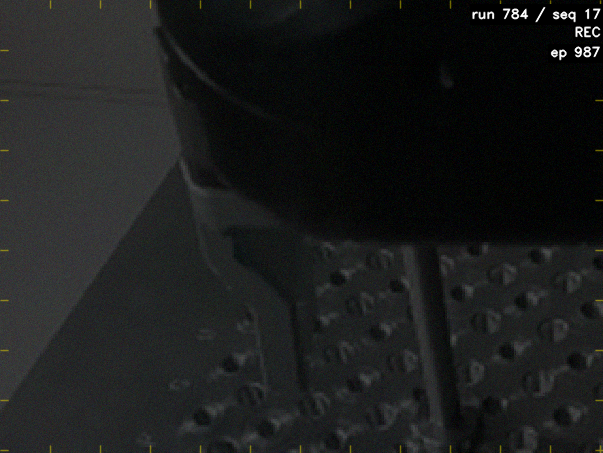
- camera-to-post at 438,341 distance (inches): 9
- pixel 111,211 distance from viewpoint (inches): 60
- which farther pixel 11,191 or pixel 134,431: pixel 11,191
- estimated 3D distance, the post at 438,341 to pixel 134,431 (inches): 4
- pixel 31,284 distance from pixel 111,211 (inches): 6
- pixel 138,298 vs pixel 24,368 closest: pixel 138,298
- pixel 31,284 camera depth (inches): 57
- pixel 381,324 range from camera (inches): 12
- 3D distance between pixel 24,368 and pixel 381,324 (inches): 43
